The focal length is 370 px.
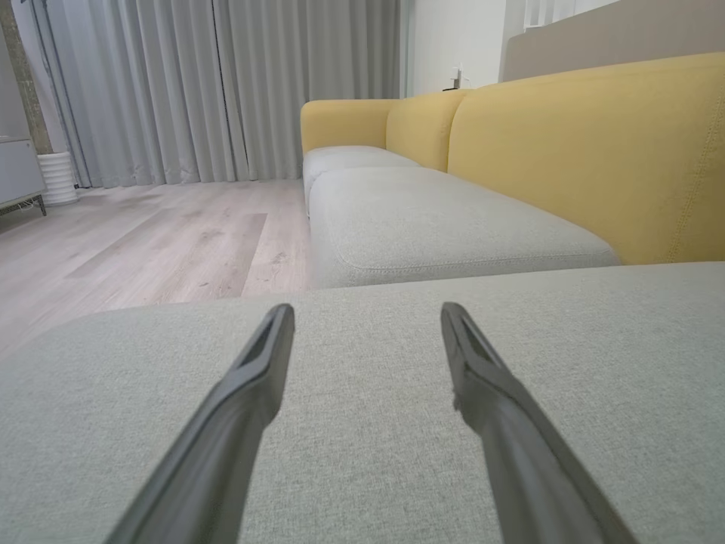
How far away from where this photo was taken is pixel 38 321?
111.1 cm

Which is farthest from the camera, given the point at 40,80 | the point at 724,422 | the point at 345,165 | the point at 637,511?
the point at 40,80

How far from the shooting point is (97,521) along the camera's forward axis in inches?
7.02

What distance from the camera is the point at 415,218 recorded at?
763 millimetres

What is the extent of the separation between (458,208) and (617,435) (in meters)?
0.66

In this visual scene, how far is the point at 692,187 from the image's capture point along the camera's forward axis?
60.7cm

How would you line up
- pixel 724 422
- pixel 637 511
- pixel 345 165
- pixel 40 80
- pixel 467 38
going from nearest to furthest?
pixel 637 511, pixel 724 422, pixel 345 165, pixel 467 38, pixel 40 80

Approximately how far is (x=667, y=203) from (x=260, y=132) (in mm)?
3322

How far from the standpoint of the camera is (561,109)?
90.4 centimetres

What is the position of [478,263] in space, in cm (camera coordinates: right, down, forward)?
(19.6, -1.5, 62.4)

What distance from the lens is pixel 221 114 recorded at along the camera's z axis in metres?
3.28

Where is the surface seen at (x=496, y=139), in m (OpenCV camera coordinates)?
(0.438, -0.434, 1.214)

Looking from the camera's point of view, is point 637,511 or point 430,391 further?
point 430,391

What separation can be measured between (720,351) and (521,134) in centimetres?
92.9

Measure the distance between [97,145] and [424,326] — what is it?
12.684 ft

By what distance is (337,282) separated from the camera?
2.102 ft

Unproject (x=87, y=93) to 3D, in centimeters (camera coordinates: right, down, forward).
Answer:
(-228.2, -148.4, 304.3)

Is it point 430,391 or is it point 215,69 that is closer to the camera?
point 430,391

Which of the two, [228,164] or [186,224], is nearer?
[186,224]

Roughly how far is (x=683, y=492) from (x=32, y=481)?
1.198 feet

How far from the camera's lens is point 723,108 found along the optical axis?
56.3 cm

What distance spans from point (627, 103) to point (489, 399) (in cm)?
88.9

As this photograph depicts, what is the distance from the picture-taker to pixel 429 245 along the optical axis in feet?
2.14
